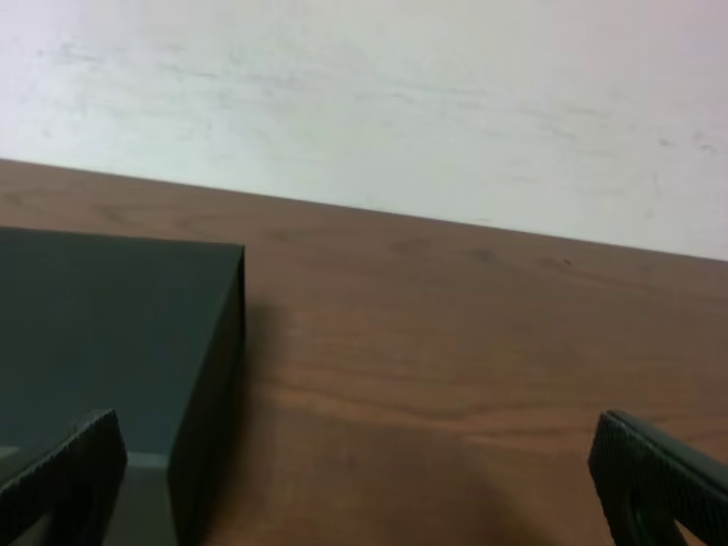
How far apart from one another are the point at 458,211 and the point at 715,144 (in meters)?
0.29

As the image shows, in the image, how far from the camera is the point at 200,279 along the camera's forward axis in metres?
0.30

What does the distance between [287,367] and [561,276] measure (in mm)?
321

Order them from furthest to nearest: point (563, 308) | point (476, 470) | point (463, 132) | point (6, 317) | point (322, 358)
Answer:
point (463, 132), point (563, 308), point (322, 358), point (476, 470), point (6, 317)

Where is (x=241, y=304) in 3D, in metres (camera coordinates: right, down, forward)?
(-0.086, 0.022, 0.347)

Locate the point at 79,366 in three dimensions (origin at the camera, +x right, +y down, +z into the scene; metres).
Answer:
(-0.133, 0.044, 0.226)

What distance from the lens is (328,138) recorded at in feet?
1.90

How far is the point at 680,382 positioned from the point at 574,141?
28.7 cm

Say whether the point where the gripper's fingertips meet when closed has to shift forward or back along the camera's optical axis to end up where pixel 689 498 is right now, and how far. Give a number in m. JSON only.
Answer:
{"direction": "back", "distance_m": 0.025}

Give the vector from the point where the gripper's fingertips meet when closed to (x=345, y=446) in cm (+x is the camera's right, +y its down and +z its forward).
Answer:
(-1.0, 7.4, 21.1)

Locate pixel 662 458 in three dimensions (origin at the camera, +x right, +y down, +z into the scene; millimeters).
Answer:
(46, 28, 76)

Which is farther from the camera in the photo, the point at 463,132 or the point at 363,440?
the point at 463,132

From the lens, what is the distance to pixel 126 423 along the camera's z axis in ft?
0.66

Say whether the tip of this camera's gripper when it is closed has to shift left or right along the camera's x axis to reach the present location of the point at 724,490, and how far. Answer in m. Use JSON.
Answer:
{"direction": "right", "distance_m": 0.049}

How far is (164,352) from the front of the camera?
0.788ft

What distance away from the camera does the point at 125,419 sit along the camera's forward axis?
0.20 metres

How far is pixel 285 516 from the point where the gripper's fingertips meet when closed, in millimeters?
196

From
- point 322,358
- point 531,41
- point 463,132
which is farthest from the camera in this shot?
point 463,132

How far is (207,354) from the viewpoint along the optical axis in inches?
9.59

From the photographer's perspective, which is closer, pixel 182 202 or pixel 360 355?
pixel 360 355

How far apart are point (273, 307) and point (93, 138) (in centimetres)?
37.7

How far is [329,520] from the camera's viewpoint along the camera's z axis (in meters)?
0.26

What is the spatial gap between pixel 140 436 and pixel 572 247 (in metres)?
0.53

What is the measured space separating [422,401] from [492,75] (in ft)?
1.21

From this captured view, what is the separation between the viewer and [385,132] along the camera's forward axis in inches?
22.49

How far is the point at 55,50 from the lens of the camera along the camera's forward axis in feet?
1.83

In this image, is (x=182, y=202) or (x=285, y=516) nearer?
(x=285, y=516)
